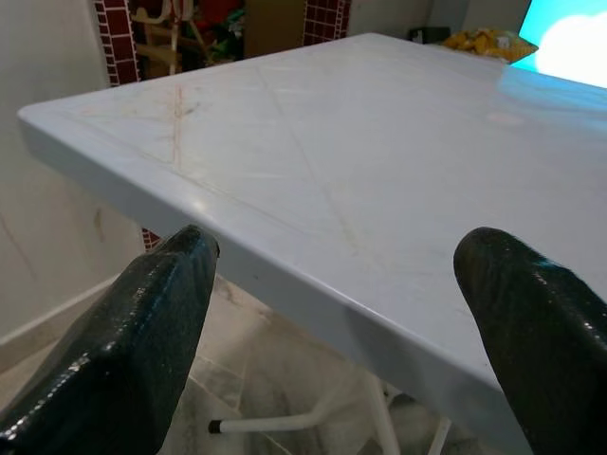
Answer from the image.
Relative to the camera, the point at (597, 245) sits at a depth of 10.6 inches.
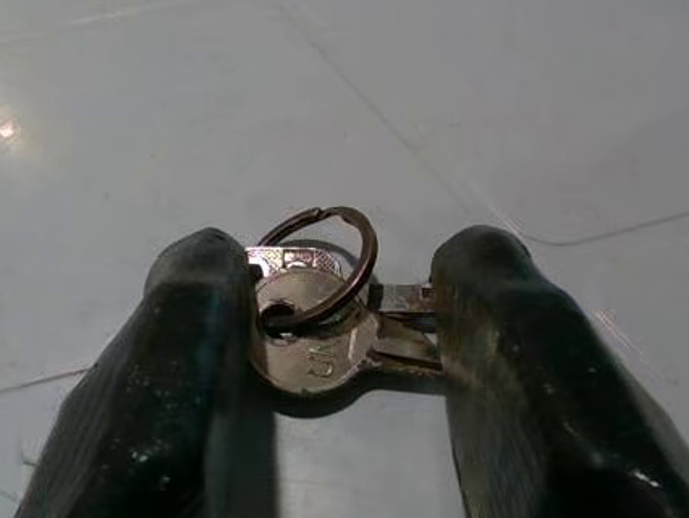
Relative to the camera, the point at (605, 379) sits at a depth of 2.7 inches.
